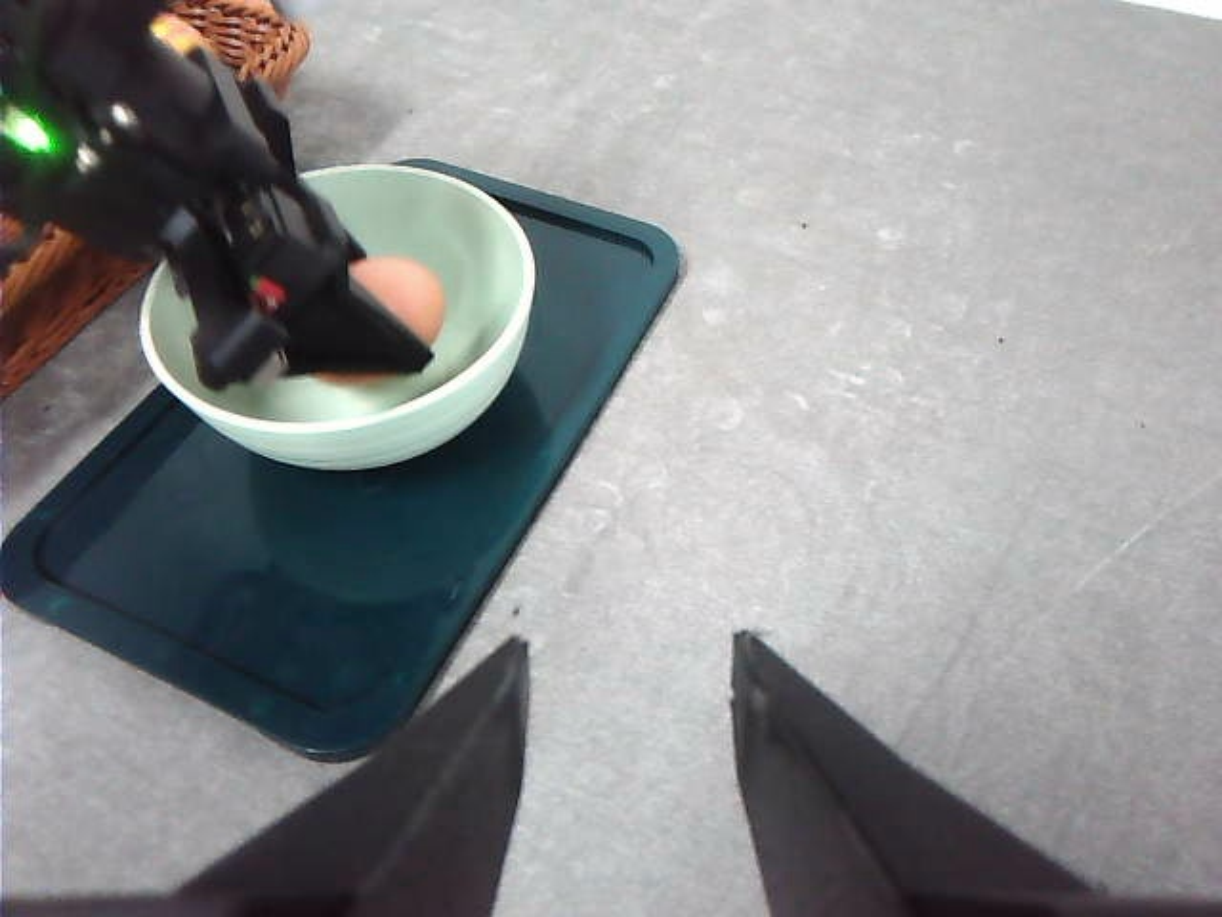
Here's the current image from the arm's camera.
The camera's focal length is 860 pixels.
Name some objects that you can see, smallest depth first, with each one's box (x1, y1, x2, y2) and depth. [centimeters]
dark green tray: [4, 162, 680, 760], 29.4 cm
light green bowl: [139, 166, 535, 470], 33.3 cm
brown wicker basket: [0, 0, 309, 397], 34.2 cm

